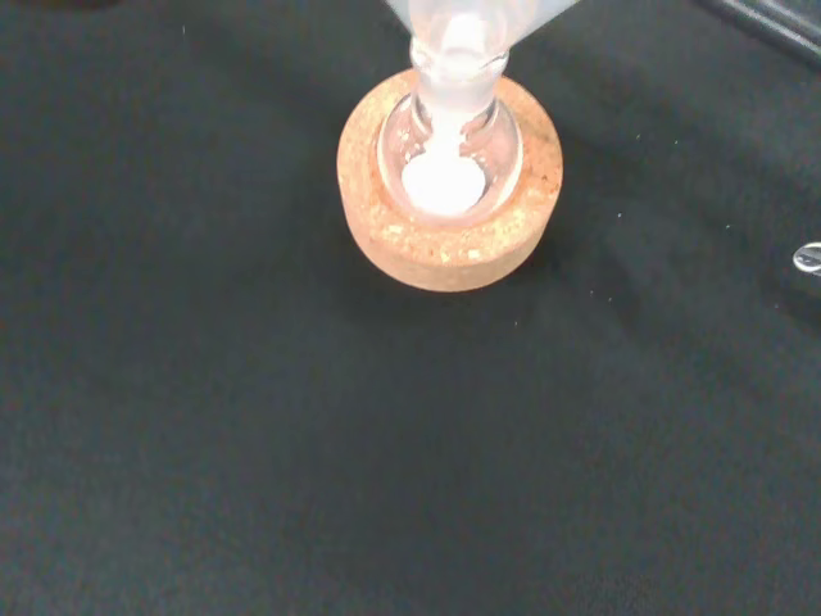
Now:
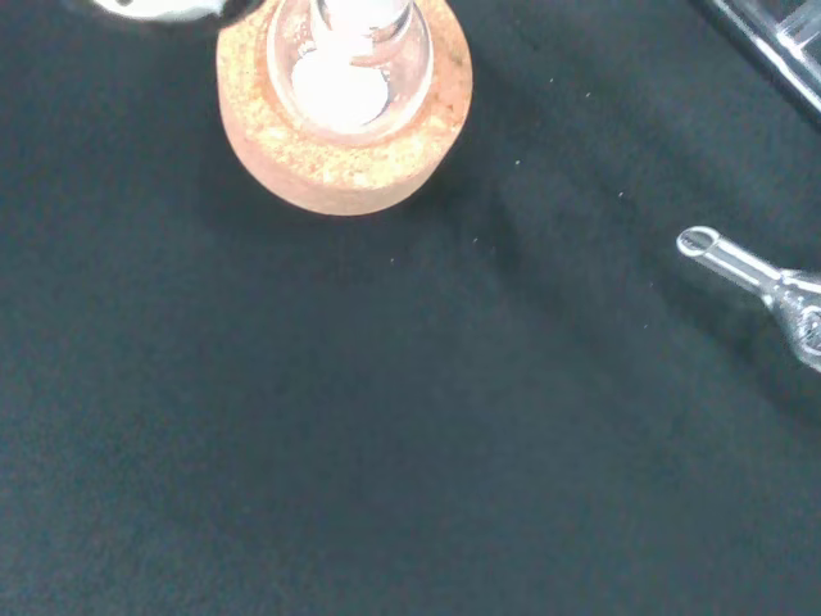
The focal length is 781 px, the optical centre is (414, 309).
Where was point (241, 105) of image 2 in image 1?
[364, 212]
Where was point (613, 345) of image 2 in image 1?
[749, 371]
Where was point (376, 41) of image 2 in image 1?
[469, 133]
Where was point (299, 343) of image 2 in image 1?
[443, 411]
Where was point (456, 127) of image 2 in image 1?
[553, 194]
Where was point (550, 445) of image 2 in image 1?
[703, 478]
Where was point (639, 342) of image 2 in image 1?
[775, 364]
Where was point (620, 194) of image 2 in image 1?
[727, 227]
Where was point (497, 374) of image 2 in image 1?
[635, 415]
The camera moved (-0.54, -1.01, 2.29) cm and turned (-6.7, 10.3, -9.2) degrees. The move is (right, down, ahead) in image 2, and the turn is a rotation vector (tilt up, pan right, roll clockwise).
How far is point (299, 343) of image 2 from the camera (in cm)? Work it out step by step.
Match in image 1: (443, 411)
Lens distortion: small
Corrected for the turn = (443, 411) rotated by (6.7, -10.3, 9.2) degrees = (293, 312)
Parallax in y = 312 - 343 = -31 px
Pixels from centre = 312 - 309 = 3 px
Depth = (focal length · move down - pixels from centre · move ahead) / parallax = (781 · (-1.01) - 3 · 2.29) / (-31) = (-788.81 - 6.87) / (-31) = -795.68 / (-31) = 25.7 cm
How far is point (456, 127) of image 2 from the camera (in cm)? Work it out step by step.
Match in image 1: (553, 194)
Lens distortion: small
Corrected for the turn = (553, 194) rotated by (6.7, -10.3, 9.2) degrees = (437, 115)
Parallax in x = 437 - 456 = -19 px
Pixels from centre = 437 - 414 = 23 px
Depth = (focal length · move right - pixels from centre · move ahead) / parallax = (781 · (-0.54) - 23 · 2.29) / (-19) = (-421.74 - 52.67) / (-19) = -474.41 / (-19) = 25.0 cm
